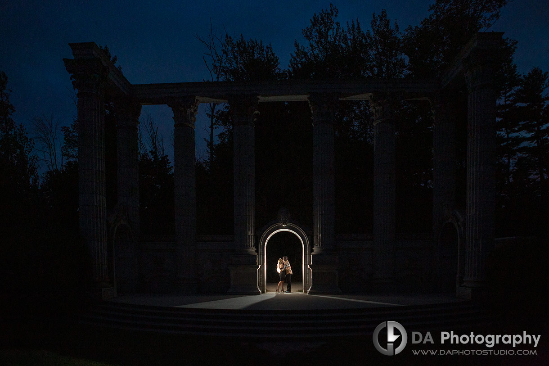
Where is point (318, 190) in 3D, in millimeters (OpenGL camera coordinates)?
(2586, -420, -22078)

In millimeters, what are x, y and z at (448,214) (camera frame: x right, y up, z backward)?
(9395, -1726, -20438)

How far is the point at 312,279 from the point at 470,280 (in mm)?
7984

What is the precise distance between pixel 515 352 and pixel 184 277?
16478 millimetres

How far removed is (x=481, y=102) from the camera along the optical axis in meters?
17.9

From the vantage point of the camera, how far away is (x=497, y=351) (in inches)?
457

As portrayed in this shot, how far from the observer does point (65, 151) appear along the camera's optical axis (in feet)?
116

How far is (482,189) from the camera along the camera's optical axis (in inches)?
695

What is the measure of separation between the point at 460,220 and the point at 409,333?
25.9 feet

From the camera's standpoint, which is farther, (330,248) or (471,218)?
(330,248)

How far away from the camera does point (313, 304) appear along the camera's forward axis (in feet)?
56.2

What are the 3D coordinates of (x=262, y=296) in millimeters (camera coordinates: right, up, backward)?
(-633, -6042, -20078)

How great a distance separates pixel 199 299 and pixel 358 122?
72.7ft

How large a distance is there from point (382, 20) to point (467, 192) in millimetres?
22829

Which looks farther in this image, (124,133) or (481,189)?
(124,133)

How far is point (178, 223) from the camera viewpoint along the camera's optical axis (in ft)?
73.2

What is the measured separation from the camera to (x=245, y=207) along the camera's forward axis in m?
22.0

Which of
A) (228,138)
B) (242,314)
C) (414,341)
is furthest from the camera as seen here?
(228,138)

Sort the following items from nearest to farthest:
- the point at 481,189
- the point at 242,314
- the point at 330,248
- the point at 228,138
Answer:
the point at 242,314, the point at 481,189, the point at 330,248, the point at 228,138

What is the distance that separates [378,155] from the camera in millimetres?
22203

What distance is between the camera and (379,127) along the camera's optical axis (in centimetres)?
2234

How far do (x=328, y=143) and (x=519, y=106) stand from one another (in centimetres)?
2167
